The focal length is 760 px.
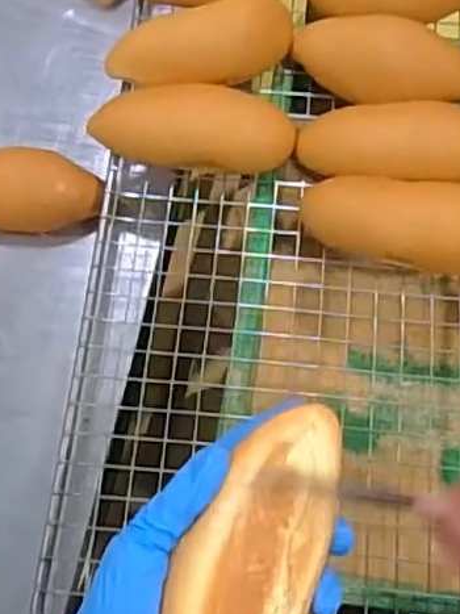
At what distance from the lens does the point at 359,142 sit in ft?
1.730

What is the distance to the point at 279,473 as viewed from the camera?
1.151 feet

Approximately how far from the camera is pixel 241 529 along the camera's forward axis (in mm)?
336

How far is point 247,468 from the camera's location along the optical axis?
349 mm

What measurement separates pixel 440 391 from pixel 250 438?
0.262m

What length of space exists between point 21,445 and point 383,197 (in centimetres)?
31.3

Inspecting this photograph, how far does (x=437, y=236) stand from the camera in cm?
50.0

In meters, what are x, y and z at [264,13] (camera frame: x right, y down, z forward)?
(0.026, -0.216, 0.551)

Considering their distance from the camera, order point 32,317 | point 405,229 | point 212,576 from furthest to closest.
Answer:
point 32,317 > point 405,229 > point 212,576

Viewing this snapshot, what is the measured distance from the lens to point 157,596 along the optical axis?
32.7 cm

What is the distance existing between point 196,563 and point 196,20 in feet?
1.247

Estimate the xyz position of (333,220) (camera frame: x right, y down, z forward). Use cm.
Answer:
(7.0, -5.9, 51.6)

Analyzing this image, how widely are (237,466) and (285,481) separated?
0.023 m

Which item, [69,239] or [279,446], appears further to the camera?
[69,239]

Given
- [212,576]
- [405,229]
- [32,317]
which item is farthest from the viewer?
[32,317]

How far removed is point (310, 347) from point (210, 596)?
0.963 ft

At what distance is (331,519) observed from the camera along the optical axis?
0.348 meters

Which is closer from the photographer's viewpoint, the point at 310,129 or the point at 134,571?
the point at 134,571

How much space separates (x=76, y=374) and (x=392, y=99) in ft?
0.974

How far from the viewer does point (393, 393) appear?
0.581 meters

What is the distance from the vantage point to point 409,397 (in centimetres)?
57.4

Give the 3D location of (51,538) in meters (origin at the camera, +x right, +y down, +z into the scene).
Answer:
(-0.111, 0.143, 0.482)

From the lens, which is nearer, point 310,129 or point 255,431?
point 255,431
